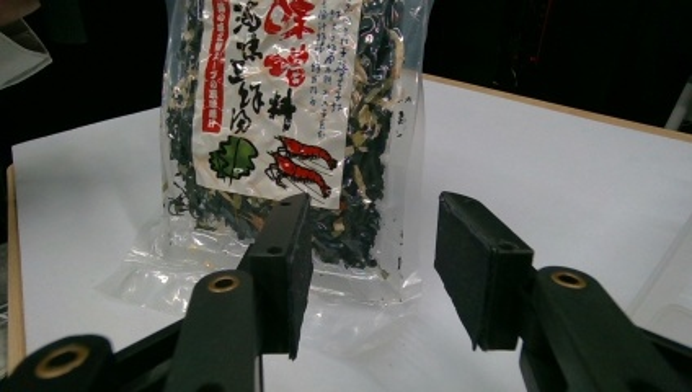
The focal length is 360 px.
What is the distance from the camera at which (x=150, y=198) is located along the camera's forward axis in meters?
0.303

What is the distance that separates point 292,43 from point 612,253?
0.231 m

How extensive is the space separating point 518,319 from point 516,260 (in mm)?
12

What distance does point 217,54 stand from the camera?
0.201 metres

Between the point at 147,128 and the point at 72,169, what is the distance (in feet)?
0.331

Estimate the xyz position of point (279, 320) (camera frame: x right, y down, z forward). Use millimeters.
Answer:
(-13, 25, 72)

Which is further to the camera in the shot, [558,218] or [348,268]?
[558,218]

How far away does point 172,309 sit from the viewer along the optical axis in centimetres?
20.4

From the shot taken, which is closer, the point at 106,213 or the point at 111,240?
the point at 111,240

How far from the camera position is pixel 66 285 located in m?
0.225

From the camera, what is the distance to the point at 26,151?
15.73 inches

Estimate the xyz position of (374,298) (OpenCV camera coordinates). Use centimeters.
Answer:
(1.7, 5.8, 20.1)

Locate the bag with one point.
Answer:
(286, 106)

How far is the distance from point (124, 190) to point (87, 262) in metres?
0.093

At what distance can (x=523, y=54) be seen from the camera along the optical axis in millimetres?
1798

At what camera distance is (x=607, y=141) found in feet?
1.127

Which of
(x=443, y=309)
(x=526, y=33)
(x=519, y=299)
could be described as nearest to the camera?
(x=519, y=299)

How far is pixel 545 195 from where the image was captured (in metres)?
0.277
